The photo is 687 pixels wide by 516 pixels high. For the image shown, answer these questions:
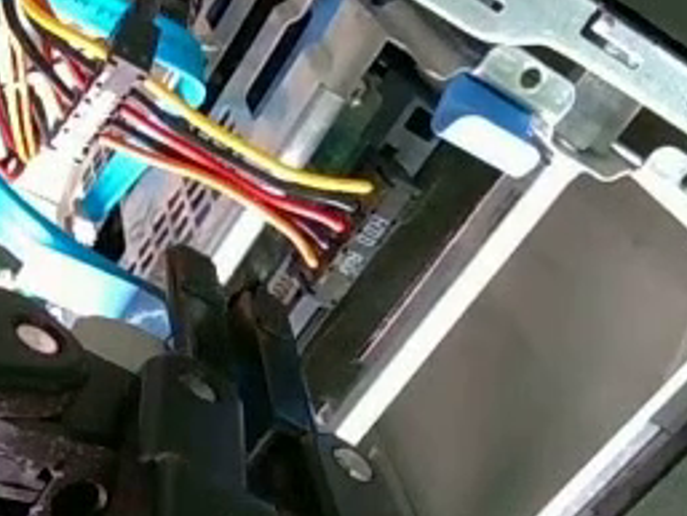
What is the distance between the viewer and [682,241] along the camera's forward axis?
0.782 ft

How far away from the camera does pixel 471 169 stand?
18.7 centimetres

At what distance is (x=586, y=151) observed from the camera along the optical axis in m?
0.193

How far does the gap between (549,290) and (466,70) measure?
0.375ft

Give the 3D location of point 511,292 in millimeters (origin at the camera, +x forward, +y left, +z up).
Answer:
(291, -43, -10)

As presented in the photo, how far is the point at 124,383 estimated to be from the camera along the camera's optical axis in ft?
0.396

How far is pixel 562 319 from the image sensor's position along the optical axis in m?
0.268

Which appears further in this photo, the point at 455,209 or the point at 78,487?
the point at 455,209

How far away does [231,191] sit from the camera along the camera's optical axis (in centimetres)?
17.6

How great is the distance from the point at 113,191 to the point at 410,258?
9.4 cm

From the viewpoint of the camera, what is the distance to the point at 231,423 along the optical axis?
118 mm

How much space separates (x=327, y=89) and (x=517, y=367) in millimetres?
118

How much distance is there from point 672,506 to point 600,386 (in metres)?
0.040

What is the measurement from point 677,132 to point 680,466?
6.1 centimetres

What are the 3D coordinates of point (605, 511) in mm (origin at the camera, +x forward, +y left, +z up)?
(209, -49, -49)

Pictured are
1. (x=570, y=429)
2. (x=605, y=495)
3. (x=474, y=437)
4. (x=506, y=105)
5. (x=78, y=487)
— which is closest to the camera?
(x=78, y=487)

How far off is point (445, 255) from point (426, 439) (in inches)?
4.31

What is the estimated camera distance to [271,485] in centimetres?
12.9

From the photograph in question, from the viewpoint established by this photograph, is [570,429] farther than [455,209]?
Yes

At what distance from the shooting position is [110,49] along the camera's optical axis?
0.497ft

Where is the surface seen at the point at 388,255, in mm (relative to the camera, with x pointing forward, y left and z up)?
(191, -7, 0)

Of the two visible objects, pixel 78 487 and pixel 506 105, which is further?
pixel 506 105

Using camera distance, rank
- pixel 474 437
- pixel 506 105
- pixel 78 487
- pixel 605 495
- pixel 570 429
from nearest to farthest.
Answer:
pixel 78 487 < pixel 506 105 < pixel 605 495 < pixel 570 429 < pixel 474 437
